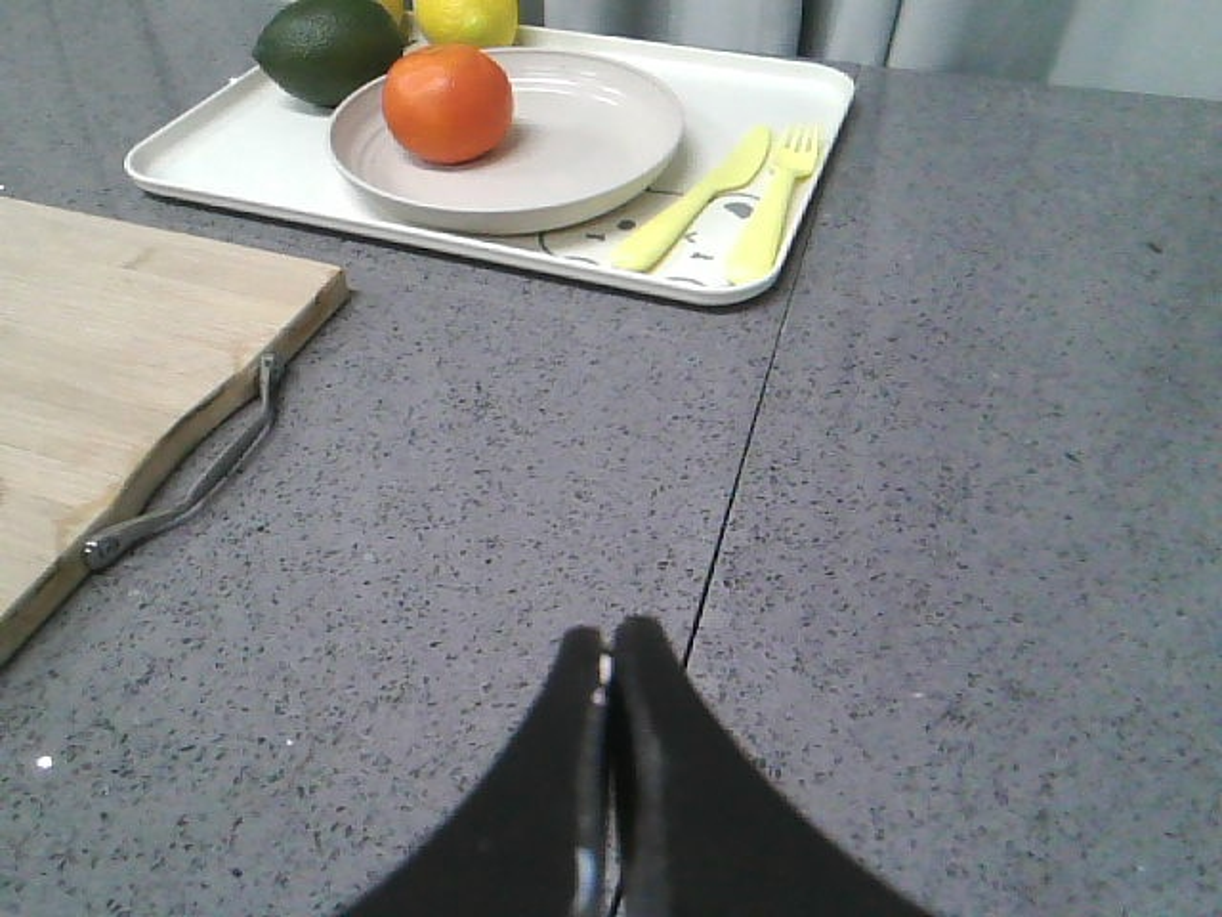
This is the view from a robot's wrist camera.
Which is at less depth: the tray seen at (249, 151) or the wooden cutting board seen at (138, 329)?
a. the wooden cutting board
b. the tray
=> a
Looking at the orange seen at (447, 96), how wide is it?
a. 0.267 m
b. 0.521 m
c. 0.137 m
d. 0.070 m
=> d
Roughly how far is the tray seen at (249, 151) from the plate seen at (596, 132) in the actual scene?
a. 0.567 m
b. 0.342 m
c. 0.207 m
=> c
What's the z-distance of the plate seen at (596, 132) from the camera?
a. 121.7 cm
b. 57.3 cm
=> b
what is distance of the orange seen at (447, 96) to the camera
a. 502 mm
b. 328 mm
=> a
